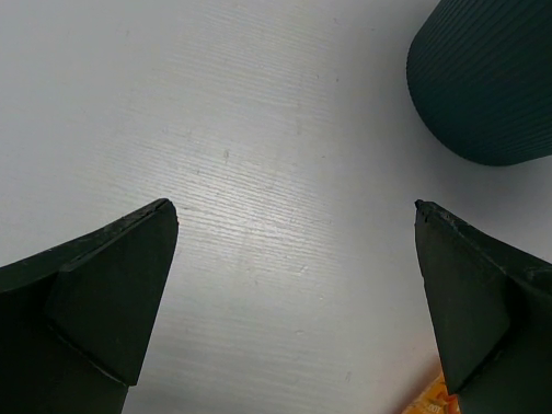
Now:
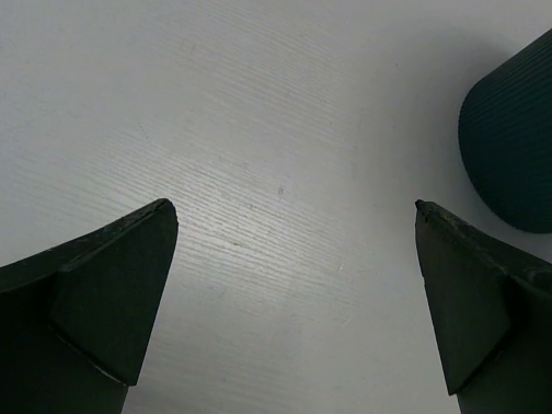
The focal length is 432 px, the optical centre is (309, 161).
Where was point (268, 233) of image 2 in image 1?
[217, 195]
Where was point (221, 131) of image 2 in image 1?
[162, 106]
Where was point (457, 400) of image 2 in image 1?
on the gripper
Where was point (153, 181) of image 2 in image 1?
[101, 159]
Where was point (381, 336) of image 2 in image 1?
[341, 280]
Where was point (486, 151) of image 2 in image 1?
[430, 90]
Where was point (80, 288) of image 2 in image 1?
on the gripper
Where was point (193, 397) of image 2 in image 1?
[158, 350]
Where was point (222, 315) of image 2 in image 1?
[179, 275]
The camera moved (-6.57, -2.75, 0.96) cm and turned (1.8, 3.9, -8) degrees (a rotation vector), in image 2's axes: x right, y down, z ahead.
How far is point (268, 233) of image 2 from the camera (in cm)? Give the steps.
Same point in image 1: (217, 195)
Lens distortion: small
Corrected for the turn = (217, 195) rotated by (-1.8, -3.9, 8) degrees = (181, 194)
Shift in x = 181 - 268 = -87 px
Pixels from centre = 181 - 309 = -128 px
Depth = (focal length · move right - pixels from centre · move ahead) / shift = (432 · (-6.57) - (-128) · 0.96) / (-87) = (-2838.24 - (-122.88)) / (-87) = -2715.36 / (-87) = 31.2 cm
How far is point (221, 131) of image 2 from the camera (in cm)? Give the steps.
Same point in image 1: (162, 106)
Lens distortion: small
Corrected for the turn = (162, 106) rotated by (-1.8, -3.9, 8) degrees = (138, 96)
Shift in x = 138 - 221 = -83 px
Pixels from centre = 138 - 309 = -171 px
Depth = (focal length · move right - pixels from centre · move ahead) / shift = (432 · (-6.57) - (-171) · 0.96) / (-83) = (-2838.24 - (-164.16)) / (-83) = -2674.08 / (-83) = 32.2 cm
